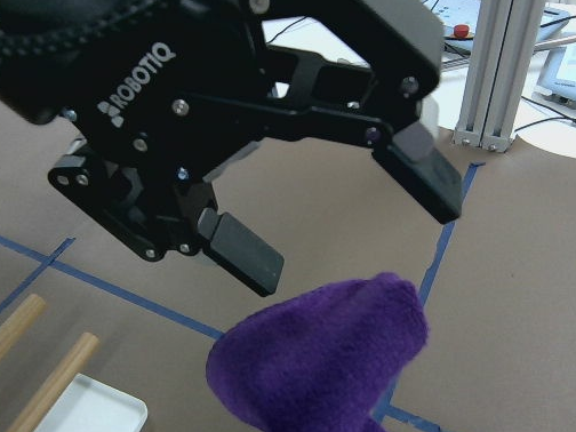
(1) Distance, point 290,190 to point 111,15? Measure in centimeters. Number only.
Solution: 52.5
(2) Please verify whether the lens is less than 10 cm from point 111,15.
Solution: No
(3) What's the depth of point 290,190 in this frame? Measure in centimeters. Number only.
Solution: 66.0
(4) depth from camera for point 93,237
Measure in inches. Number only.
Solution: 24.6
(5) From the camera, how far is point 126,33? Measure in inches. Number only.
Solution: 5.9
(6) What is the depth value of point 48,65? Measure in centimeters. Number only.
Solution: 15.2
